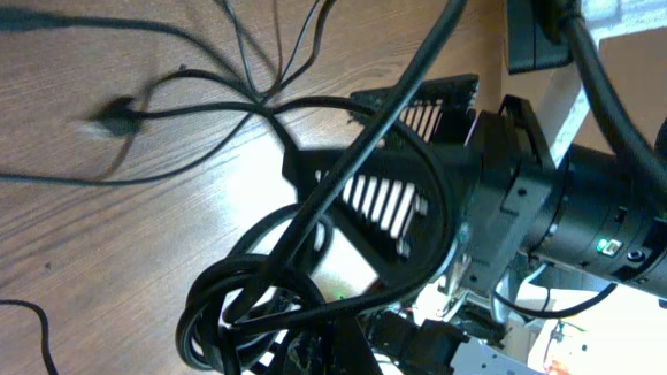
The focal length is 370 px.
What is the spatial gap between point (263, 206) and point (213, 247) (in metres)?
0.07

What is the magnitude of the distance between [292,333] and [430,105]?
187 millimetres

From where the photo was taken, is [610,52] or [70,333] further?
[610,52]

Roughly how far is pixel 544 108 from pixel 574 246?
0.06 m

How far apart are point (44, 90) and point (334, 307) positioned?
0.26 metres

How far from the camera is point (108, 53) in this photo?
26.1cm

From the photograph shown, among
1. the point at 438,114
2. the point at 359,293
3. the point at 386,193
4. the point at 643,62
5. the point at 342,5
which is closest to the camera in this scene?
the point at 386,193

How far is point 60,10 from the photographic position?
0.24 meters

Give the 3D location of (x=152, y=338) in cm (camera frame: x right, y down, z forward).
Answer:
(-16.3, 13.6, 33.2)

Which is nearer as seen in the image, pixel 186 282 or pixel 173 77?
pixel 173 77

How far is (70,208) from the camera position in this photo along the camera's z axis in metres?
0.26

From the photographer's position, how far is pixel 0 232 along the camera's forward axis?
0.779 ft

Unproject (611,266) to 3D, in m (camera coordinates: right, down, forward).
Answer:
(0.119, 0.034, 0.158)

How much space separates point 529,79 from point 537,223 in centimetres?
70.4

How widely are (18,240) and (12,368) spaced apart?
0.09 meters

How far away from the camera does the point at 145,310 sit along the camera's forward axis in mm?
321

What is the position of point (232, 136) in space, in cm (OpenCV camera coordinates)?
(-9.4, -4.8, 34.9)

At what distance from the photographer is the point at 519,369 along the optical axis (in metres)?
0.41

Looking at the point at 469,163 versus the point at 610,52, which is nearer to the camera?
the point at 469,163

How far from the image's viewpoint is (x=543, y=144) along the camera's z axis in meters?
0.15

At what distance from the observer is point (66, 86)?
0.811 feet

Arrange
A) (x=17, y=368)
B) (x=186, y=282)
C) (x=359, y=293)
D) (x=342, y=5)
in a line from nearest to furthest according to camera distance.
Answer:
1. (x=17, y=368)
2. (x=186, y=282)
3. (x=342, y=5)
4. (x=359, y=293)

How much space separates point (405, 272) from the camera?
0.472 ft
